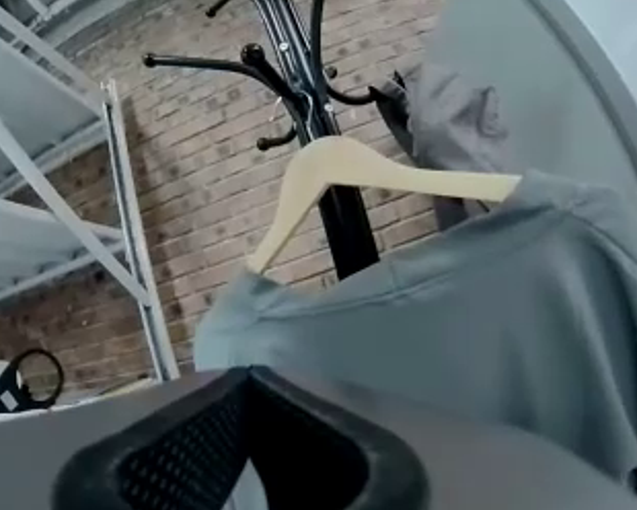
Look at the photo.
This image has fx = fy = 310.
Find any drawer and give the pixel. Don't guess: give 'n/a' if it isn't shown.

n/a

Find any garment and give the pixel. Don't guess: give 'n/a' if it isn't shown.

column 490, row 317

